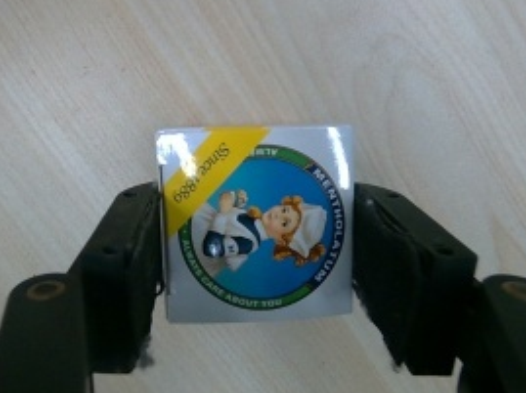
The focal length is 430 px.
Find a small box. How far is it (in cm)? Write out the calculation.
Location: (257, 182)
Opposite edges: (253, 128), (260, 319)
Size in pixels = √((260 − 253)² + (319 − 128)²) = 191 px
Real size ≈ 4.4 cm
Depth = focal length × real size / size in pixels = 430 × 4.4 / 191 = 9.9 cm
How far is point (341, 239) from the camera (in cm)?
9.7
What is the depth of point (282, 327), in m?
0.167
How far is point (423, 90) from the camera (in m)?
0.152
